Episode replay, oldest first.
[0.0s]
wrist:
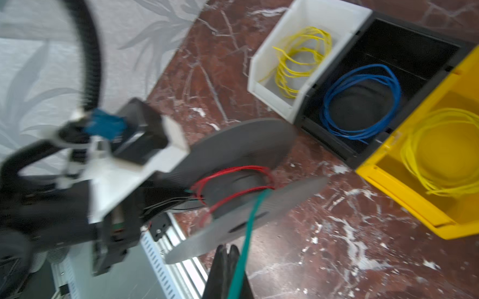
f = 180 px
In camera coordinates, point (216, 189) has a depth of 20.6 cm.
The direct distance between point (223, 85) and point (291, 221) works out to 33.3 cm.
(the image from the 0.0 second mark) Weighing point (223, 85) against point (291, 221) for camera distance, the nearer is point (291, 221).
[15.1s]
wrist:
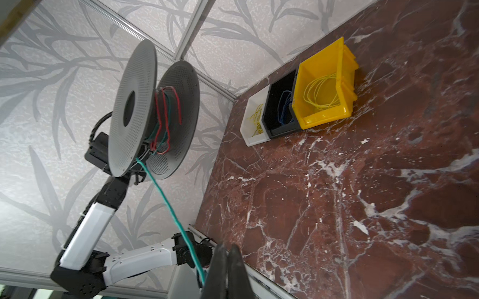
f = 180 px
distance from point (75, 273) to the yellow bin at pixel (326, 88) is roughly 78.0 cm
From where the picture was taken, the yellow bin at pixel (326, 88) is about 52.0 cm away.
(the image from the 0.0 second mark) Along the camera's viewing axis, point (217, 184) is 20.6 cm out.
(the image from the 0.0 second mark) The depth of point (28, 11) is 35.3 cm.
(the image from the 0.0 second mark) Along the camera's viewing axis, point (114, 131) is 10.6 cm out.
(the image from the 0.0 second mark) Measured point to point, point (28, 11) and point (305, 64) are 59.6 cm apart.
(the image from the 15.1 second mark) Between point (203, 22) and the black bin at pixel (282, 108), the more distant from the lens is point (203, 22).
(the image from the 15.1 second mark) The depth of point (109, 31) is 81.4 cm.
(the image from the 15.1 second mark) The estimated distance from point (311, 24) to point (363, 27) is 19.1 cm.
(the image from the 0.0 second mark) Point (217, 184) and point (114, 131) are 12.2 cm apart.
